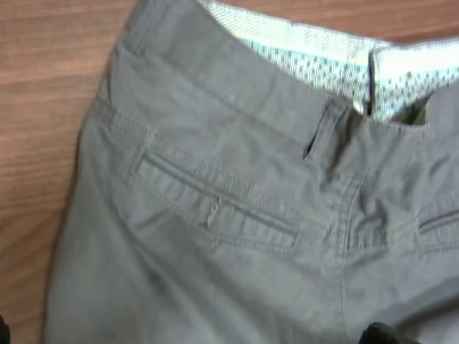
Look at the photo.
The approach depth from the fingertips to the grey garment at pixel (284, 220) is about 17.9 centimeters.
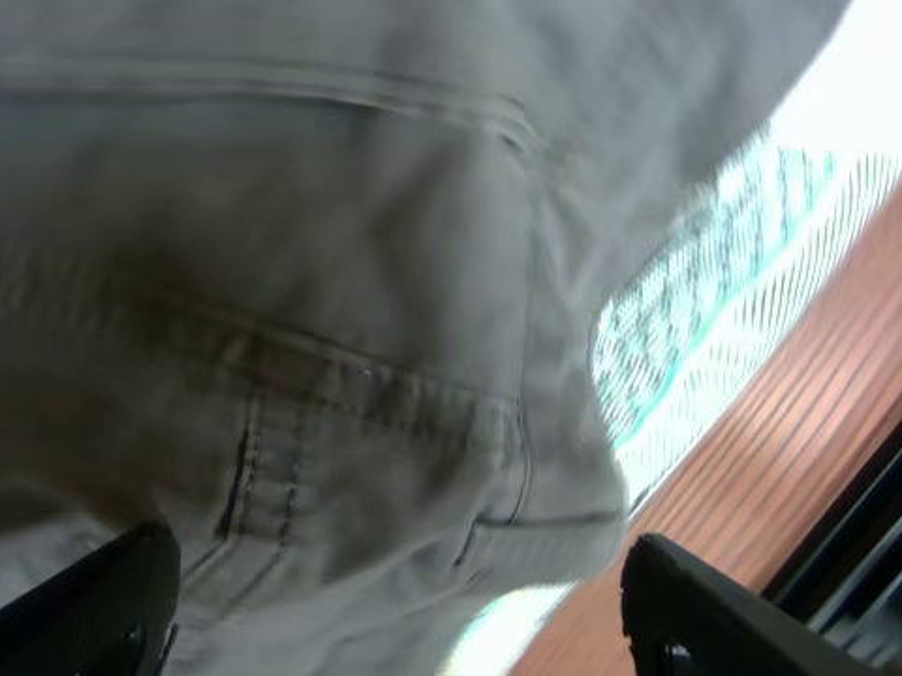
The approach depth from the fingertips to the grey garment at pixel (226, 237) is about 3.1 centimeters.
